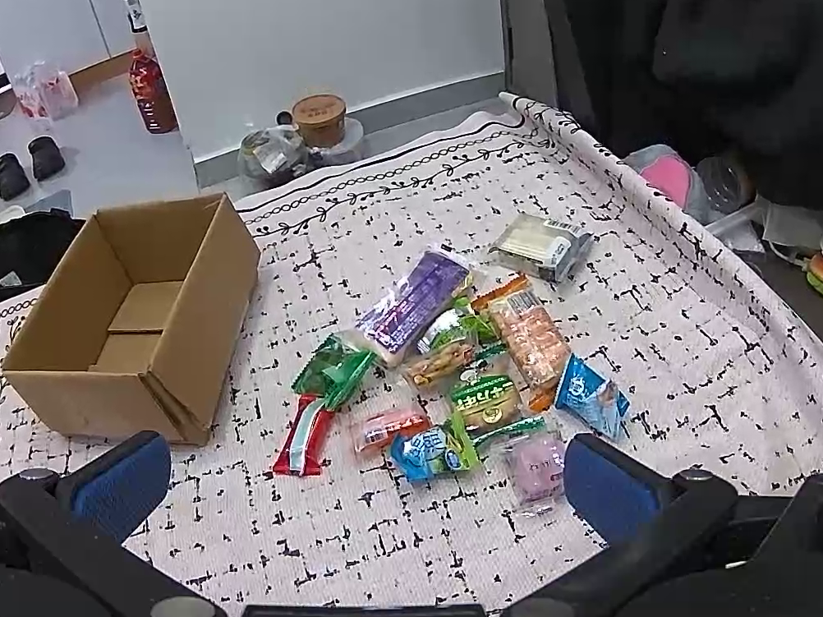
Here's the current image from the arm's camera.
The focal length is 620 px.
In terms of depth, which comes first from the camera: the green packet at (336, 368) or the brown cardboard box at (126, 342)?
the green packet
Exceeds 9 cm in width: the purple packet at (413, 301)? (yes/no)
no
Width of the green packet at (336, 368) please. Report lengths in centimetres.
about 4 cm
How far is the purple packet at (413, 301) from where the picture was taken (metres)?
about 0.48 m
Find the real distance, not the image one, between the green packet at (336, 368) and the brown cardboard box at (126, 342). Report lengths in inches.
about 9 in
